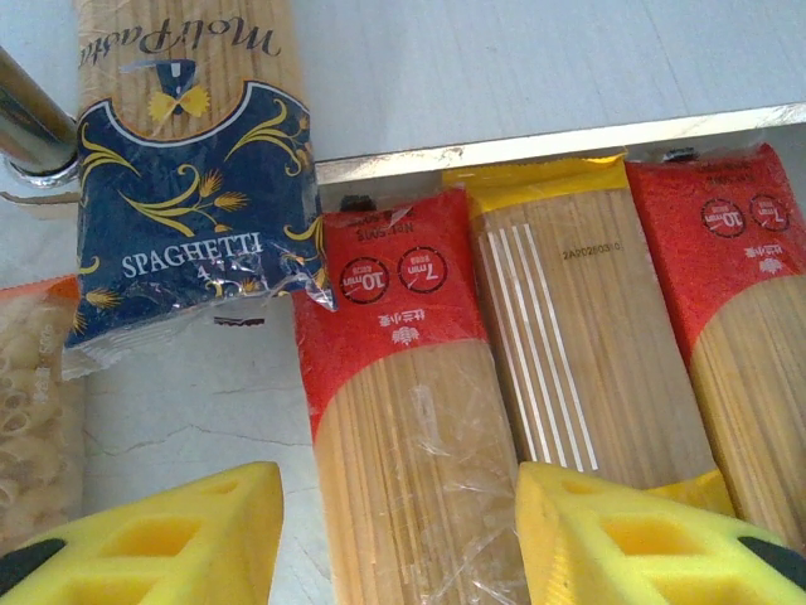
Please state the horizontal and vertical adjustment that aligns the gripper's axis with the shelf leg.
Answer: left: 11.8 cm / up: 5.3 cm
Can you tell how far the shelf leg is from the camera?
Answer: about 15.5 cm
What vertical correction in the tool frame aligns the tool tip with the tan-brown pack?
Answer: up: 3.9 cm
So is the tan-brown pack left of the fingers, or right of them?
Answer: left
